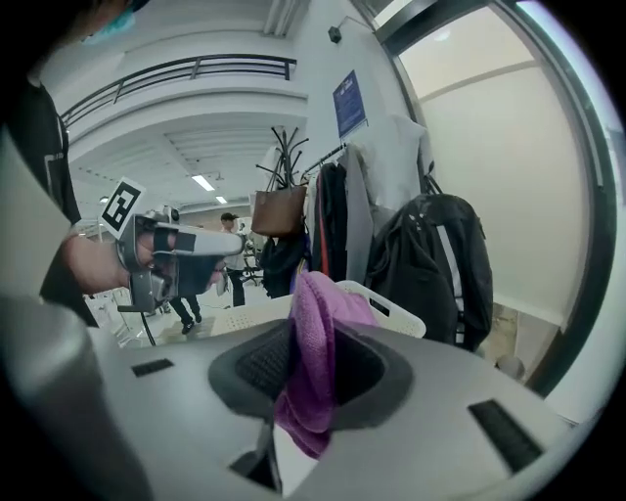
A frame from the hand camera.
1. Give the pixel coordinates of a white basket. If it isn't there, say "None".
column 395, row 311
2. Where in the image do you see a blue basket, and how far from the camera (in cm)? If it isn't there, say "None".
None
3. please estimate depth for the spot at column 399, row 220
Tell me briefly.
47.0 cm, roughly.
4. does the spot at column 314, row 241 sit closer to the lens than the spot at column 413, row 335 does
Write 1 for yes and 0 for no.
0
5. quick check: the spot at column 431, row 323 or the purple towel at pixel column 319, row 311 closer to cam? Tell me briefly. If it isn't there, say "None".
Pretty sure it's the purple towel at pixel column 319, row 311.
